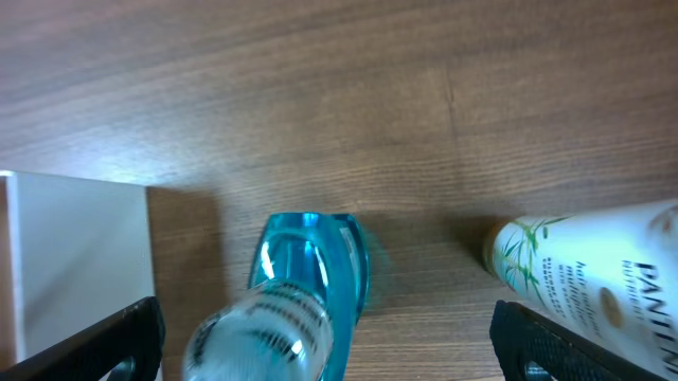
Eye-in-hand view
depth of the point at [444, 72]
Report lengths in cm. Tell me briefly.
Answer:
The camera is 25.0 cm from the point at [444, 72].
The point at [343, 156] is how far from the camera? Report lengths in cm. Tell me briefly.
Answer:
The depth is 25.6 cm.
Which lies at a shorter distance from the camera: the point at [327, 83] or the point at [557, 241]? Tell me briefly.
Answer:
Going with the point at [557, 241].
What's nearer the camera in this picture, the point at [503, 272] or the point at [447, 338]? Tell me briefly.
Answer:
The nearer one is the point at [503, 272].
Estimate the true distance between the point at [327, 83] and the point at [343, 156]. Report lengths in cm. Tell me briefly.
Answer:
The distance is about 5.8 cm.
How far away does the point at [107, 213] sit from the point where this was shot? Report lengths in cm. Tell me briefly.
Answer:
23.3 cm or so.
